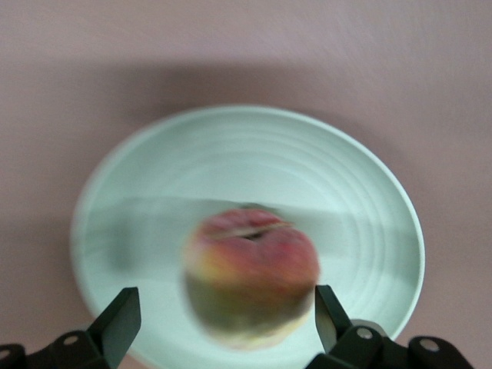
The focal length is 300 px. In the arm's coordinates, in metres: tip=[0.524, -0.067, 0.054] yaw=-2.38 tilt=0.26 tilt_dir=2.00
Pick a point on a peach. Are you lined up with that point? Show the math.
Peach: pixel (251, 267)
Where the gripper would land: (228, 293)
Error right in the picture ~ 0.013 m
Error up in the picture ~ 0.021 m
Picture right, in the arm's axes = (cos(yaw), sin(yaw)) = (cos(-2.38), sin(-2.38)) = (-0.724, -0.690)
Picture up, in the arm's axes = (-sin(yaw), cos(yaw)) = (0.690, -0.724)
Move = error right * picture right + error up * picture up = 0.013 * (-0.724, -0.690) + 0.021 * (0.690, -0.724) = (0.005, -0.024) m
New position = tip + move = (0.524, -0.067) + (0.005, -0.024) = (0.529, -0.091) m
Length of the move = sqrt(0.005**2 + (-0.024)**2) = 0.025 m
Lined up (within 0.02 m)? 0.025 >= 0.02, so no
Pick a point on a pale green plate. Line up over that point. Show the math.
Pale green plate: pixel (202, 159)
Where the gripper would land: (228, 293)
Error right in the picture ~ -0.022 m
Error up in the picture ~ 0.062 m
Picture right, in the arm's axes = (cos(yaw), sin(yaw)) = (cos(-2.38), sin(-2.38)) = (-0.724, -0.690)
Picture up, in the arm's axes = (-sin(yaw), cos(yaw)) = (0.690, -0.724)
Move = error right * picture right + error up * picture up = -0.022 * (-0.724, -0.690) + 0.062 * (0.690, -0.724) = (0.059, -0.030) m
New position = tip + move = (0.524, -0.067) + (0.059, -0.030) = (0.583, -0.097) m
Length of the move = sqrt(0.059**2 + (-0.030)**2) = 0.066 m
Lined up before the move (within 0.02 m)? 0.066 >= 0.02, so no
